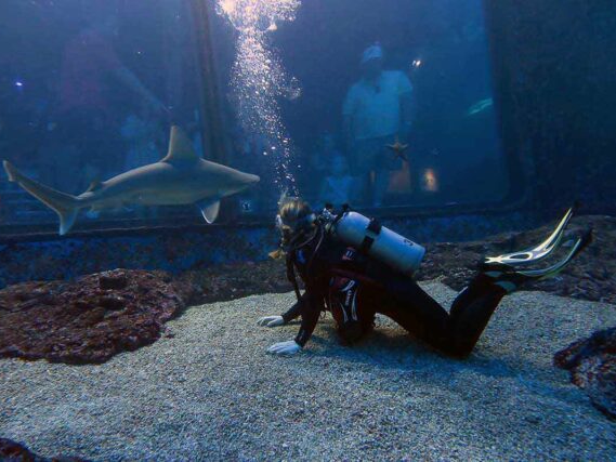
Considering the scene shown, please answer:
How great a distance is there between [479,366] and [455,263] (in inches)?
109

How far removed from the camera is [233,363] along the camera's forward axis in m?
2.71

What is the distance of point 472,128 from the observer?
754 inches

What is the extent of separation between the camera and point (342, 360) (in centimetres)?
276

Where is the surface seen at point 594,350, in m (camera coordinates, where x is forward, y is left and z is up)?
(2.67, -2.02, -0.84)

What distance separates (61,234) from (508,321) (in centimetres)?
578

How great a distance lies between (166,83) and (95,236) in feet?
25.7

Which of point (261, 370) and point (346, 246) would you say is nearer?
point (261, 370)

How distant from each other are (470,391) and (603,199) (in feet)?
28.2

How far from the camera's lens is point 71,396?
2.31 metres

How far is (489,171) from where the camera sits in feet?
53.4

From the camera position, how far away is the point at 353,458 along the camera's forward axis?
1.72 meters

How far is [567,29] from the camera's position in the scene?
895 centimetres

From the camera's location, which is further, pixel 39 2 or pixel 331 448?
pixel 39 2

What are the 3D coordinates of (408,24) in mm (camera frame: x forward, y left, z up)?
(17460, -4718, 9746)

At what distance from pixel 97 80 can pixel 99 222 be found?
899 centimetres

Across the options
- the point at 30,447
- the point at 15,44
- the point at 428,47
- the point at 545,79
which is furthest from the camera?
the point at 428,47

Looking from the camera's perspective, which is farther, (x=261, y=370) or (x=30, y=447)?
(x=261, y=370)

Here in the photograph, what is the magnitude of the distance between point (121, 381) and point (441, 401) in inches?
83.2

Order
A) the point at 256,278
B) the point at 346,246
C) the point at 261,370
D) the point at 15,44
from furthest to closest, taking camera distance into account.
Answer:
the point at 15,44
the point at 256,278
the point at 346,246
the point at 261,370

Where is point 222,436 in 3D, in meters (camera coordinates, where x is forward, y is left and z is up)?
(1.86, 0.44, -1.05)

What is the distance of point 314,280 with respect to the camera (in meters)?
2.98

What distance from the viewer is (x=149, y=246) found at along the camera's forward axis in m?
5.65
